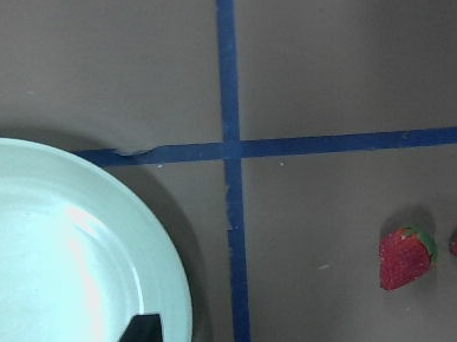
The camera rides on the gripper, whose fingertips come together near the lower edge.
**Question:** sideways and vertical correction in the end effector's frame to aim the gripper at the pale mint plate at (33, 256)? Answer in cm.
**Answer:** Shift 15.6 cm left and 2.7 cm down.

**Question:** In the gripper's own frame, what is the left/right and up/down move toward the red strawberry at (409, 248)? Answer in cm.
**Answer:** Go 5.3 cm right and 2.4 cm down.

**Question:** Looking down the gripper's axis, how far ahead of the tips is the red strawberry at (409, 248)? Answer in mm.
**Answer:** Roughly 151 mm.

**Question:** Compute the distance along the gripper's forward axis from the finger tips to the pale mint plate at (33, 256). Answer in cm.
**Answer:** The pale mint plate at (33, 256): 14.0 cm.

